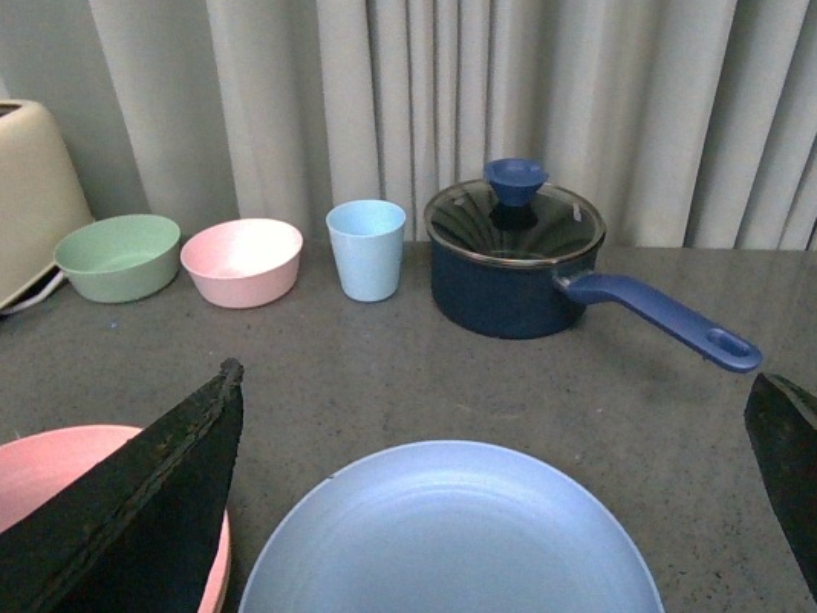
move to the pink plate at column 2, row 483 in tool frame	left by 28.5 cm, down by 24.8 cm and forward by 18.0 cm
